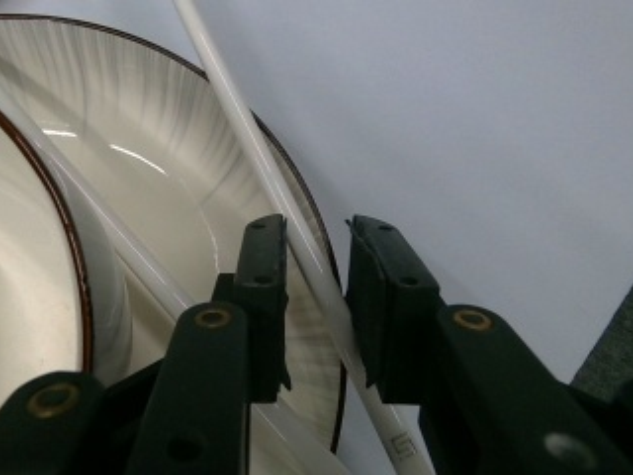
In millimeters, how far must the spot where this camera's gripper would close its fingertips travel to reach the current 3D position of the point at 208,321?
45

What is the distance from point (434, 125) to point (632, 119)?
0.253ft

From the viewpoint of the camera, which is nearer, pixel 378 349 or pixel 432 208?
pixel 378 349

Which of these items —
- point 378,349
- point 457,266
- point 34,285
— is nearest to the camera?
point 378,349

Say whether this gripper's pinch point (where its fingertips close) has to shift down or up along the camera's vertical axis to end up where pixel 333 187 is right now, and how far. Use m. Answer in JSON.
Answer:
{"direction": "up", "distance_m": 0.026}

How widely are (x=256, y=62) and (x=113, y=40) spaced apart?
0.175ft

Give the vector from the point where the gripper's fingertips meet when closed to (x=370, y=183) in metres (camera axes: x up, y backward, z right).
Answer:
(0.028, -0.041, 0.020)

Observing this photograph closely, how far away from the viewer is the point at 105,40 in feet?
0.388

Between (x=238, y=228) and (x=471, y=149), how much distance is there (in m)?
0.091

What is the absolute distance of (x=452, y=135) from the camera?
161 mm

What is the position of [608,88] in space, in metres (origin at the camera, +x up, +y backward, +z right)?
(0.057, -0.174, 0.111)

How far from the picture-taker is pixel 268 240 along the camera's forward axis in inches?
3.61

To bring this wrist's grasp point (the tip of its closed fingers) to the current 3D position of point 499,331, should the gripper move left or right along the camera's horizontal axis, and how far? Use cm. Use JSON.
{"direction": "right", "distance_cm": 3.0}

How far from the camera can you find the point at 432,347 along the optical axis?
0.249ft

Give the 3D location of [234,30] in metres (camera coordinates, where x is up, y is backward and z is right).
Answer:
(0.077, -0.158, -0.031)

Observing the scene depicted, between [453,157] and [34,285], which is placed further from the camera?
[453,157]

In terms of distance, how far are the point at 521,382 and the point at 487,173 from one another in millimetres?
114

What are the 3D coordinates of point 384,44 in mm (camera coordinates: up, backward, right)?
(73, -165, 25)

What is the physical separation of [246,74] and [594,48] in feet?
0.445

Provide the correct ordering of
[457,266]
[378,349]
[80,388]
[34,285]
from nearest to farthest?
1. [80,388]
2. [378,349]
3. [34,285]
4. [457,266]

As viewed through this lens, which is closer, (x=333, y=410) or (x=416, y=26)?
(x=333, y=410)

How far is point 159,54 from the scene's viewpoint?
0.386ft

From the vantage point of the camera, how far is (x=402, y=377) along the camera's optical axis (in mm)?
80

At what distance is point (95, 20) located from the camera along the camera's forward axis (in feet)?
0.498

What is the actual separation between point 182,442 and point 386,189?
0.120 meters

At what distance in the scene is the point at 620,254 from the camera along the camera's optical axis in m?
0.160

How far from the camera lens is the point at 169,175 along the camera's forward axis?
13.3 cm
